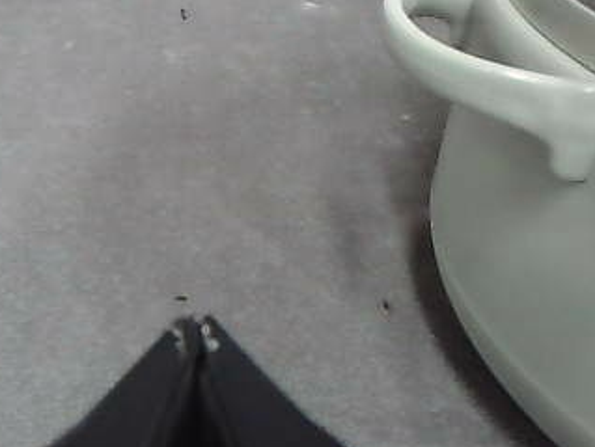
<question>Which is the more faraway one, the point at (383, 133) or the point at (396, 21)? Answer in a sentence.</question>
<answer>Of the two, the point at (383, 133) and the point at (396, 21), the farther is the point at (383, 133).</answer>
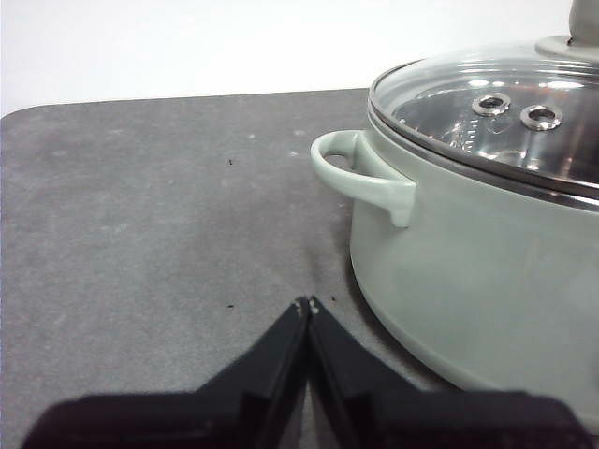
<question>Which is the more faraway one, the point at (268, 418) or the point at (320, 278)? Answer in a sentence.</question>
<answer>Of the two, the point at (268, 418) and the point at (320, 278), the farther is the point at (320, 278).</answer>
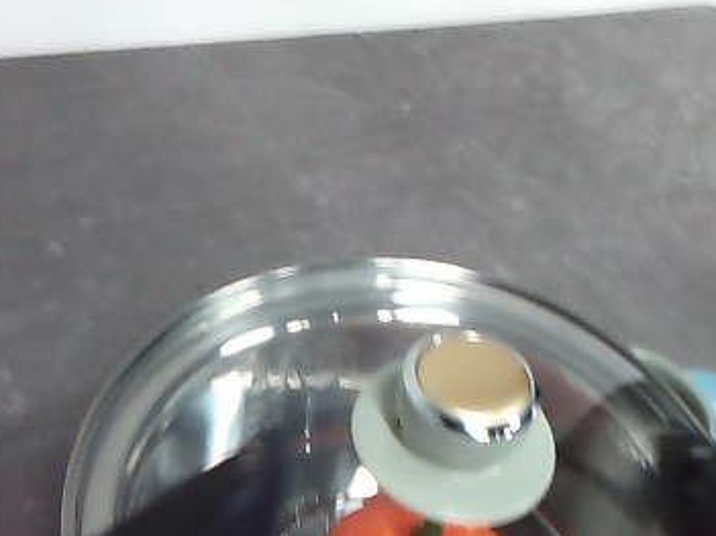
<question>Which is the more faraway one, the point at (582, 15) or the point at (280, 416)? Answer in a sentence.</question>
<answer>Of the two, the point at (582, 15) and the point at (280, 416), the farther is the point at (582, 15).</answer>
